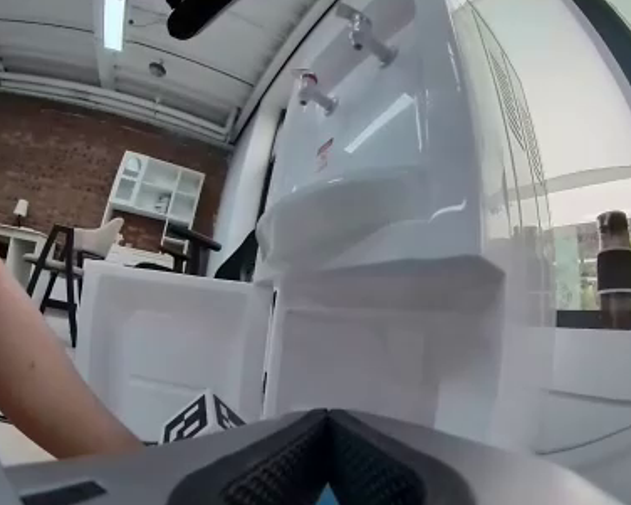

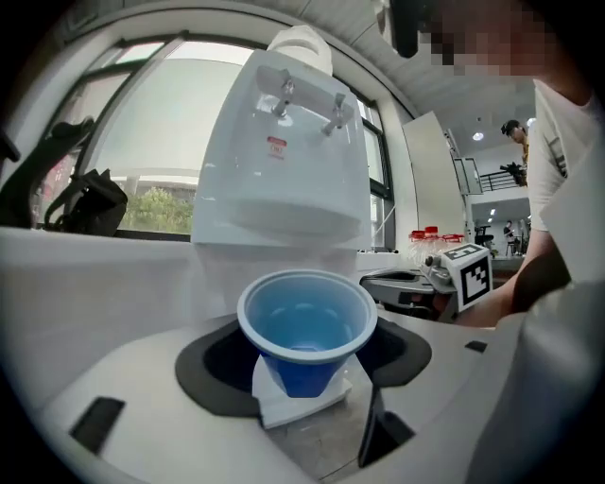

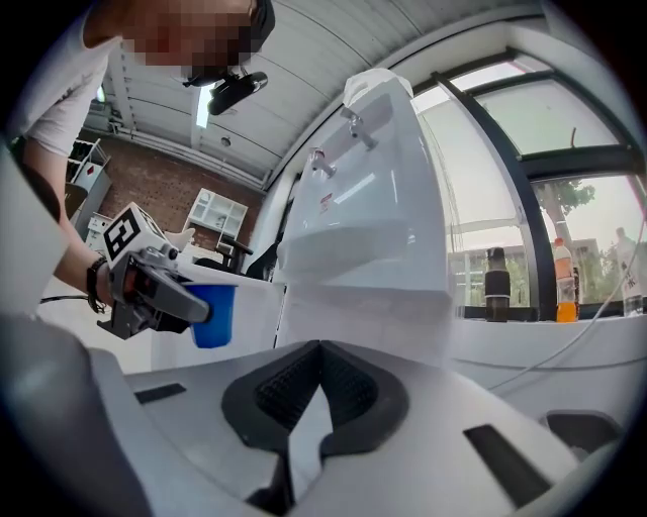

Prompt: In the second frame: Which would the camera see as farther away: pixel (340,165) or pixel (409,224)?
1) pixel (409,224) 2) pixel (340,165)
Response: 1

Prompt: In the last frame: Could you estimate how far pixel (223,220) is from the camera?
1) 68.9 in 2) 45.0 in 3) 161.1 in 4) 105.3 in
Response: 4

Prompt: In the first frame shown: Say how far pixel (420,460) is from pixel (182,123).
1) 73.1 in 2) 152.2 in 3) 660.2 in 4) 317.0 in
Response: 2

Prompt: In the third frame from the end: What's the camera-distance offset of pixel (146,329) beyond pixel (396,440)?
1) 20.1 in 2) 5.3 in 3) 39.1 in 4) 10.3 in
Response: 4

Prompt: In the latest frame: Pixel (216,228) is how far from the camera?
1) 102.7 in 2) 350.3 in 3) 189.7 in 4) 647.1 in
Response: 1

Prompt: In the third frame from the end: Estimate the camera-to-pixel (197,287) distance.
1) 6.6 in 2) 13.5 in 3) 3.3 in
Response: 2

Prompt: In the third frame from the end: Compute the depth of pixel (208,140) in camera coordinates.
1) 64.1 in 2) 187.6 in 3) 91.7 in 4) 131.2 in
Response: 4

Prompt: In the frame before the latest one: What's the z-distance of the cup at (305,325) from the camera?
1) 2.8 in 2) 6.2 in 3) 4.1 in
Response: 3

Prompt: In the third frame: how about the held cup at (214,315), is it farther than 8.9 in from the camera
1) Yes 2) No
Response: 2

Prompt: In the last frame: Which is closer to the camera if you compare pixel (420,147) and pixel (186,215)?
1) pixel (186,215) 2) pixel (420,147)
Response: 2

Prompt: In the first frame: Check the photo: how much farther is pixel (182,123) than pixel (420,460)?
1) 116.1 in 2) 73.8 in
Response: 1

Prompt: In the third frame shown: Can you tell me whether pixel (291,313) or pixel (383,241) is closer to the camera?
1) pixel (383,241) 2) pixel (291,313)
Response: 1

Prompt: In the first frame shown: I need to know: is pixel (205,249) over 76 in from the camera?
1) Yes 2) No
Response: 2

